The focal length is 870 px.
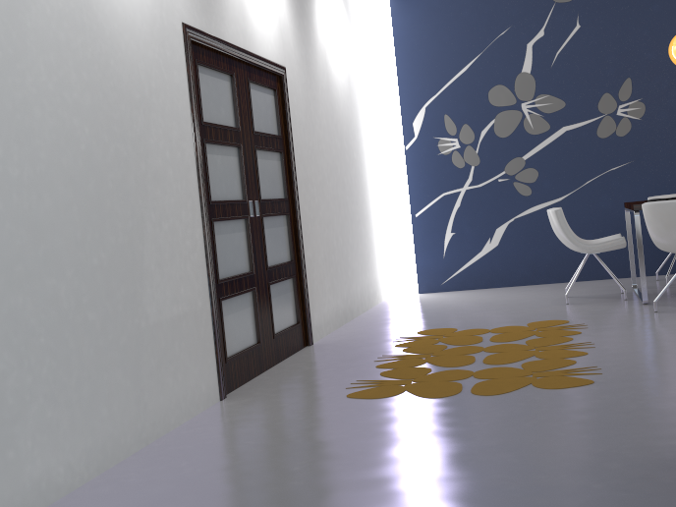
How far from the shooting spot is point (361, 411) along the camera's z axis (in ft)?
13.8

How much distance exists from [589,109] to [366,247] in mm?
2667

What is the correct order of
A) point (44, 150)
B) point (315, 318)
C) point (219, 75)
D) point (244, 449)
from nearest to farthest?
point (44, 150) → point (244, 449) → point (219, 75) → point (315, 318)

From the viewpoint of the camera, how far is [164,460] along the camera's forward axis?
3.70m

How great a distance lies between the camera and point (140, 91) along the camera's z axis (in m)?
4.17

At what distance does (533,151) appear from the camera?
8856 mm

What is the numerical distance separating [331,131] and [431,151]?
74.8 inches

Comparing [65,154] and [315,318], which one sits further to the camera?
[315,318]

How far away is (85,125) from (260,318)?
85.7 inches

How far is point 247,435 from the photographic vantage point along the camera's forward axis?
3.96 metres

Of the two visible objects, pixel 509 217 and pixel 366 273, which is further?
pixel 509 217

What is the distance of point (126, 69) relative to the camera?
406cm

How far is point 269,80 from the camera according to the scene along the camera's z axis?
6.10 m

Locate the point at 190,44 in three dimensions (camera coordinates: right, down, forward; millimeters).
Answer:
(-809, -1143, 4759)

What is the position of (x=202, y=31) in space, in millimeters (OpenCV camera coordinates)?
(-768, -1261, 4940)

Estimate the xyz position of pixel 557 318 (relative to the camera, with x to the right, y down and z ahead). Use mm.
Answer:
(1638, 487, 6466)

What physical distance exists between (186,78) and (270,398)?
178 centimetres

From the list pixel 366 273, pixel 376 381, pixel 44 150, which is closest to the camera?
pixel 44 150

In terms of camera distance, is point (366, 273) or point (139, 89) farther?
point (366, 273)

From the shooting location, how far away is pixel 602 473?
2.92 meters

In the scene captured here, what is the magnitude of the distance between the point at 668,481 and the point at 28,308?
7.48 feet

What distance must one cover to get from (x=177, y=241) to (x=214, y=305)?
523mm

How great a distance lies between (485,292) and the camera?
8763 mm
